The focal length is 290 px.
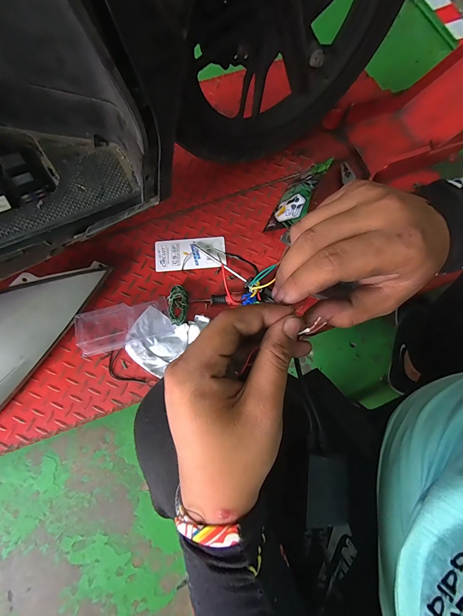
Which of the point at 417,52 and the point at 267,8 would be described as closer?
the point at 267,8

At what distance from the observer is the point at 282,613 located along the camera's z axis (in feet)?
0.588

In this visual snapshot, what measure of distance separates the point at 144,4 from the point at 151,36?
0.017 metres

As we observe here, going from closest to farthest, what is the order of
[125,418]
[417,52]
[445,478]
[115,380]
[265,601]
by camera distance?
[265,601] < [445,478] < [115,380] < [125,418] < [417,52]

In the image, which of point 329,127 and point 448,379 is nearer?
point 448,379

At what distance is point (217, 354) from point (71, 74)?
337 mm

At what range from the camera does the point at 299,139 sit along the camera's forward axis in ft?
2.240

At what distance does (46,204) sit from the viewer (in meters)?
0.331

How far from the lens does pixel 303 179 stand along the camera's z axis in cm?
61.3

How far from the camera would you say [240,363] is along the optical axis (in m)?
0.210

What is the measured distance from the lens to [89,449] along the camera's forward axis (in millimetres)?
656

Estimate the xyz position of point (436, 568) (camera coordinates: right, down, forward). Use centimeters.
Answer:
(12.2, 15.5, 17.2)

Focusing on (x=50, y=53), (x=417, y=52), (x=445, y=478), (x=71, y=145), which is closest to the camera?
(x=445, y=478)

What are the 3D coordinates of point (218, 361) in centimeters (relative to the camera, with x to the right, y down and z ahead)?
(-0.7, 3.1, 16.7)

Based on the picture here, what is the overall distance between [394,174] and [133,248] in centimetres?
59.4

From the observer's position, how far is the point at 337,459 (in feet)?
0.732

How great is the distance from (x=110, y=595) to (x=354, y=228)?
2.701 ft

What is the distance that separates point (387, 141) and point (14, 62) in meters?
0.740

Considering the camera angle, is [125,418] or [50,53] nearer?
[50,53]

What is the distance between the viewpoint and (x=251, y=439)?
16.4 cm

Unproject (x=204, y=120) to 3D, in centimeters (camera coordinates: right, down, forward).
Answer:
(-4.8, -33.3, 51.4)

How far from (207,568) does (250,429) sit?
8.2 cm

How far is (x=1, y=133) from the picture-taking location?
360 mm
